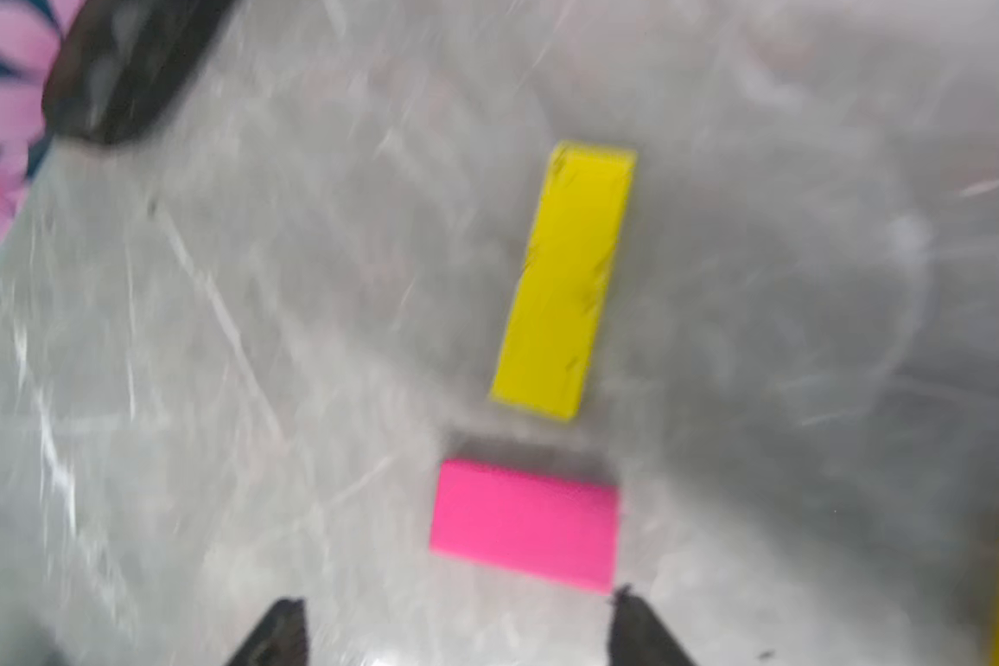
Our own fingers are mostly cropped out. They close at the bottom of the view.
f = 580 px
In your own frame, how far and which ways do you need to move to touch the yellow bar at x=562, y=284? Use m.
0.042 m right, 0.004 m up, 0.117 m forward
